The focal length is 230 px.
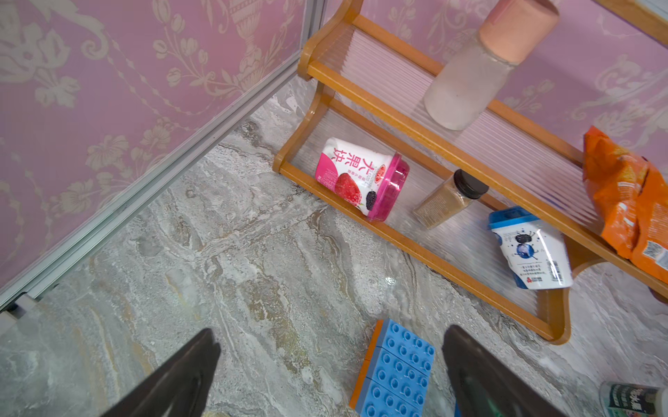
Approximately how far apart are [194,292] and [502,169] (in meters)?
0.385

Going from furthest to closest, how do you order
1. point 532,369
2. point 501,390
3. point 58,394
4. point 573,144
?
point 573,144, point 532,369, point 58,394, point 501,390

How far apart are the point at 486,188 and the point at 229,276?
1.121 ft

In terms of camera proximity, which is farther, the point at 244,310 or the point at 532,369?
the point at 532,369

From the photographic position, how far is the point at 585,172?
0.296 meters

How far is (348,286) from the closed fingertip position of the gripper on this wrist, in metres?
0.238

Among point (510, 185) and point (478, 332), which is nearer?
point (510, 185)

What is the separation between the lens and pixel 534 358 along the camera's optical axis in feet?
1.153

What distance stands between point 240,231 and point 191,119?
0.702 ft

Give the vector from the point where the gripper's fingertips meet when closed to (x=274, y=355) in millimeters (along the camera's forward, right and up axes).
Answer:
(175, -66, -112)

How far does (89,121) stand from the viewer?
0.258 m

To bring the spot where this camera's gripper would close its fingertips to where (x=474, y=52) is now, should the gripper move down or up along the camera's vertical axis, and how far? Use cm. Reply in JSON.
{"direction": "up", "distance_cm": 18.4}

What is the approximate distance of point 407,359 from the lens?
0.883 feet

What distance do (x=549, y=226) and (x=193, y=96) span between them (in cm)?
56.2

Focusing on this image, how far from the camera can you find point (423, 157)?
17.22 inches

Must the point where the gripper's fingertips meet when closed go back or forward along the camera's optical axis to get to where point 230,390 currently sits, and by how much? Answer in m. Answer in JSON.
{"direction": "forward", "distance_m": 0.153}

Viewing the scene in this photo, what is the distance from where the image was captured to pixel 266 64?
1.631 feet

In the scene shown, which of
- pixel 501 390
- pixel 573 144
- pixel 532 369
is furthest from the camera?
pixel 573 144

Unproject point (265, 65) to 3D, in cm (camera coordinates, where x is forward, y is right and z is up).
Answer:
(49.6, -14.0, 27.6)

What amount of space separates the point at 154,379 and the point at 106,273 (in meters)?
0.281

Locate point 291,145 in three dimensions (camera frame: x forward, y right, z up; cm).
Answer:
(34.9, -5.9, 8.3)

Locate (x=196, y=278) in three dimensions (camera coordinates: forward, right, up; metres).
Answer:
(0.283, -0.163, -0.083)

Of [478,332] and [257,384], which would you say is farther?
[478,332]

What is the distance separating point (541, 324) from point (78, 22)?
645 mm

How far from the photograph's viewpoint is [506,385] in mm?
64

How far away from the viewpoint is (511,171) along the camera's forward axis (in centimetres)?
27.6

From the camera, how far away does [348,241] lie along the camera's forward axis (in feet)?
1.158
